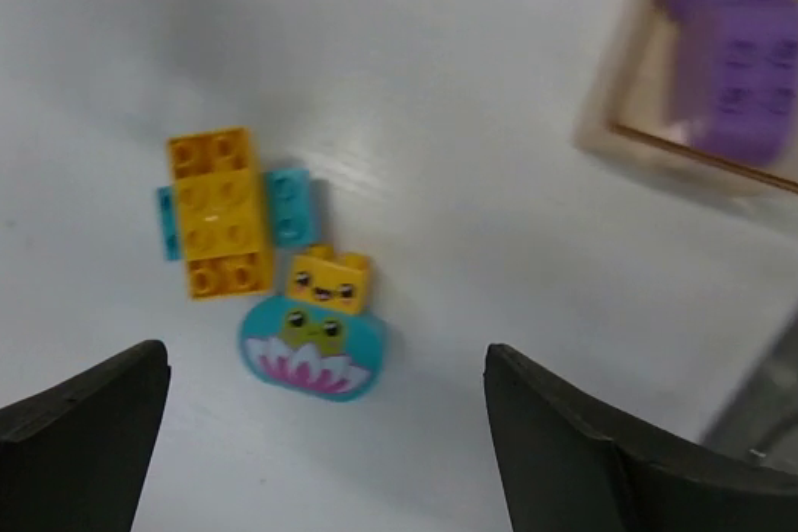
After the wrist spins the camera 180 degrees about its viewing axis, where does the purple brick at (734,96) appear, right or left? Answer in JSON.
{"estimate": "left"}
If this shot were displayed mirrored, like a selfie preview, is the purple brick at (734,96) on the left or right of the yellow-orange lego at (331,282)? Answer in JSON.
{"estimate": "left"}
